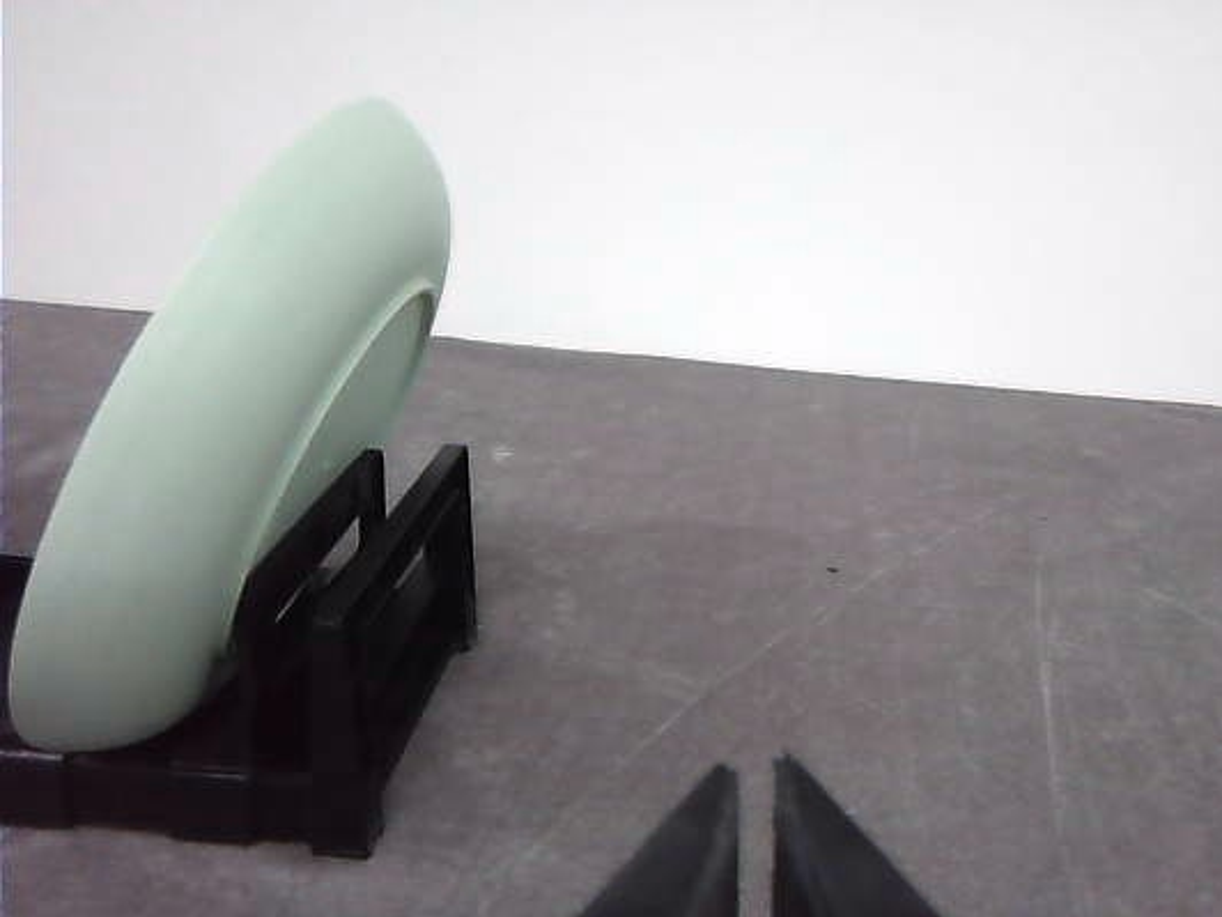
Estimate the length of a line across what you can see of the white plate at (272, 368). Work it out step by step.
Actual size ≈ 17.4 cm
Edges: (18, 732), (428, 150)
Apparent size = sqrt((428 - 18)^2 + (732 - 150)^2) = 712 px
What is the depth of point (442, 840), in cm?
30.1
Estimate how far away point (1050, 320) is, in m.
0.718
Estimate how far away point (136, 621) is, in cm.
22.6
